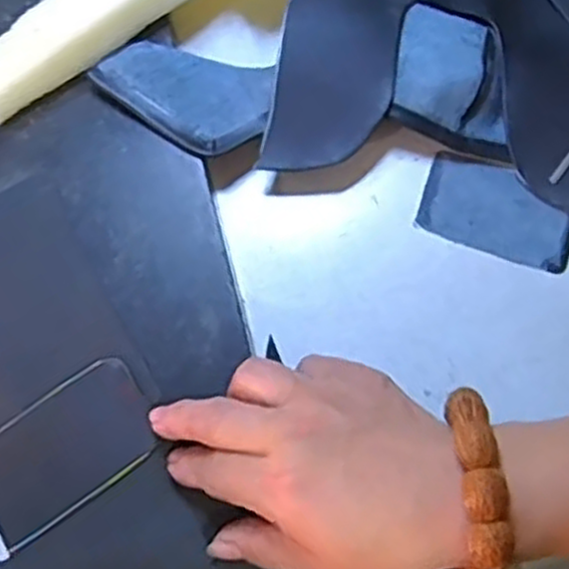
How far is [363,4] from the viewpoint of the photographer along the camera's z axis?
0.419m

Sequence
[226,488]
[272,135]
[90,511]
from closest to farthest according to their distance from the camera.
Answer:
[226,488]
[90,511]
[272,135]

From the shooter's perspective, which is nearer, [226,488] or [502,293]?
[226,488]

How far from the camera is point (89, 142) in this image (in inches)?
16.77

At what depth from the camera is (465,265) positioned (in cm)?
41.6

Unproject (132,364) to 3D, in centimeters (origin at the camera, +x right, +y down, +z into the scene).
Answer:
(-7.0, 3.5, 39.7)

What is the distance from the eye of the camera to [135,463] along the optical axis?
1.251ft

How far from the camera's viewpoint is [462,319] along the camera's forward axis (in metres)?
0.409

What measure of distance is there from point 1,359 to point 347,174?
193mm

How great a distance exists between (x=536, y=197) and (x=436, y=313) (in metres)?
0.085

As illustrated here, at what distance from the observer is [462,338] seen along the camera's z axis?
407mm

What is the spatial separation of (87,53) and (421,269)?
0.693ft

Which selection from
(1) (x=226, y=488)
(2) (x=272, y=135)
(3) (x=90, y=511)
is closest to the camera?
(1) (x=226, y=488)

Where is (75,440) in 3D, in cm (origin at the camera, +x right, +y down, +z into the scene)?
(-9.2, 6.8, 39.0)

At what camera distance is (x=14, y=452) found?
393 mm

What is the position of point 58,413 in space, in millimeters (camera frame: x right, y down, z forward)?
(-101, 56, 395)

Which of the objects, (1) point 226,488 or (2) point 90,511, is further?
(2) point 90,511

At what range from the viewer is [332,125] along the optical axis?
41.1 centimetres

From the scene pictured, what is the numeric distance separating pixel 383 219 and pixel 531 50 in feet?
0.432

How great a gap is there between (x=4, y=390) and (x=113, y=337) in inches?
2.07

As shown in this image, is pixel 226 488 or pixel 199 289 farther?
pixel 199 289

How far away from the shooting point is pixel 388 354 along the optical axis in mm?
410

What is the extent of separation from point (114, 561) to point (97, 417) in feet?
0.205
